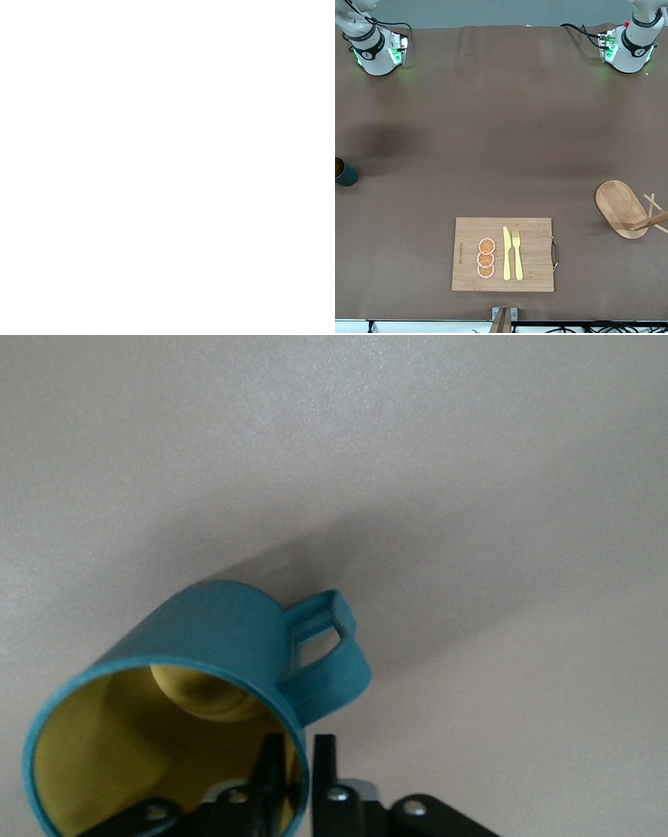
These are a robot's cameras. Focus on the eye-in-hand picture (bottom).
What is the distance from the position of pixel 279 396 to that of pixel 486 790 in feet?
0.75

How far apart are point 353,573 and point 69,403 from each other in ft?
0.46

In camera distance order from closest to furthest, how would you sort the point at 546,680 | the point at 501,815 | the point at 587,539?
the point at 587,539
the point at 546,680
the point at 501,815

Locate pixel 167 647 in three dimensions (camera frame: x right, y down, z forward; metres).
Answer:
(-0.050, 0.018, 0.136)

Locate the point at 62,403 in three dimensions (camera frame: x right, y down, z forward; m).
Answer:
(-0.114, -0.076, 0.189)

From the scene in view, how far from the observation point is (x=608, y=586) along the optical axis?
8.69 inches

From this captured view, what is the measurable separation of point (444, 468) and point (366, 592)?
66 millimetres

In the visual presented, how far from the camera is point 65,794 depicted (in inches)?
5.48

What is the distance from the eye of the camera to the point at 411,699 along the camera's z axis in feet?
0.77

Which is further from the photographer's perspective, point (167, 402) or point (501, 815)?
point (501, 815)

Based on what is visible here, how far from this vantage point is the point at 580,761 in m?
0.25

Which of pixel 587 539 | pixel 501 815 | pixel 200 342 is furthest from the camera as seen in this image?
pixel 501 815

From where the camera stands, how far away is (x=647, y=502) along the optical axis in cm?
21.0

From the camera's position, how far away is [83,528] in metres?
0.20

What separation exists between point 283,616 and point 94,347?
0.443 ft

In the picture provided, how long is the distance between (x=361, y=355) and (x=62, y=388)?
12.5 cm

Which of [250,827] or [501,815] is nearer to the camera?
[250,827]

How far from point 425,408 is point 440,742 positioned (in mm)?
166

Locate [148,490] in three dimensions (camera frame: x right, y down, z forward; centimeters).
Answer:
(-8.2, -4.2, 20.1)

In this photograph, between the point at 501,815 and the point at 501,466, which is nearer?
the point at 501,466

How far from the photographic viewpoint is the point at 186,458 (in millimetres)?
197

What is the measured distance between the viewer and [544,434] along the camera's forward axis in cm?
20.0

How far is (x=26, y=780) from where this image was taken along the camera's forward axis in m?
0.13
